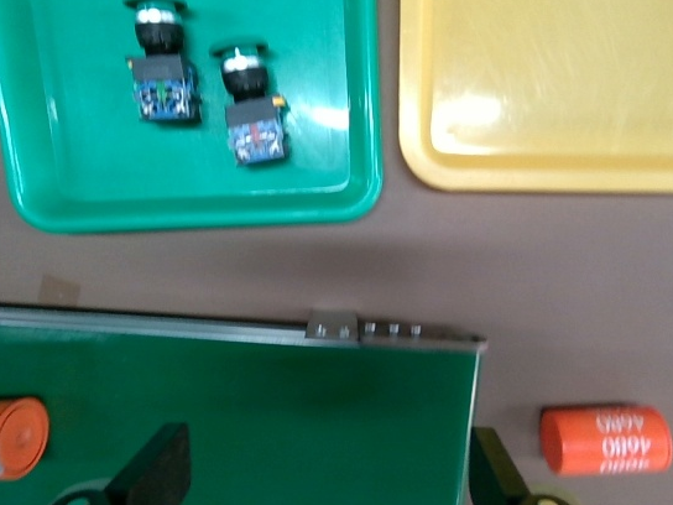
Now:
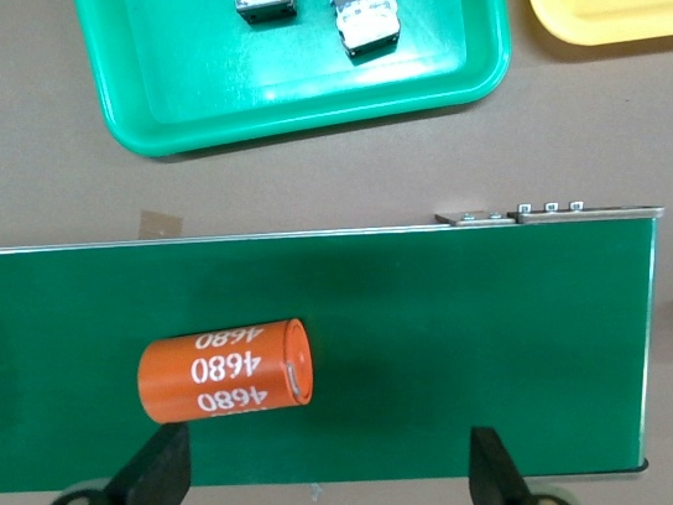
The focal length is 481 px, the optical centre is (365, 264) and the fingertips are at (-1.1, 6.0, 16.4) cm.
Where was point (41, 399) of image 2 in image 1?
out of view
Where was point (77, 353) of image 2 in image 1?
out of view
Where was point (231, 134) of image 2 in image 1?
[127, 225]
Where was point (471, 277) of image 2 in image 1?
[316, 387]
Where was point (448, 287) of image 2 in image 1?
[295, 393]
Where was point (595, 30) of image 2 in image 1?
[454, 178]
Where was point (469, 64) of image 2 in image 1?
[348, 188]
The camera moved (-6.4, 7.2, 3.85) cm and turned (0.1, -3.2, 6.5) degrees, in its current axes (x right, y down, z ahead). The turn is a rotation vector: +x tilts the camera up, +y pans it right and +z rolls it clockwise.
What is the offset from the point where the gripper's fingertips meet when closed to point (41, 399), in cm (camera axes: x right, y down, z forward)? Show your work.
Same point in image 1: out of view, so can't triangulate
Estimated depth ≈ 27.8 cm
Right of the camera ≈ -19.0 cm
Down from the camera ≈ 7.9 cm
From the fingertips = (right, down, depth) - fingertips = (-19.0, 7.9, 27.8) - (-1.1, 6.0, 16.4) = (-17.9, 1.9, 11.4) cm
Between the fingers? no
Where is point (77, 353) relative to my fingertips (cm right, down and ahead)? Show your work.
Same point in image 1: out of view, so can't triangulate
Estimated depth ≈ 27.3 cm
Right of the camera ≈ -16.6 cm
Down from the camera ≈ 5.1 cm
From the fingertips = (right, down, depth) - fingertips = (-16.6, 5.1, 27.3) - (-1.1, 6.0, 16.4) = (-15.5, -0.9, 10.9) cm
Between the fingers? no
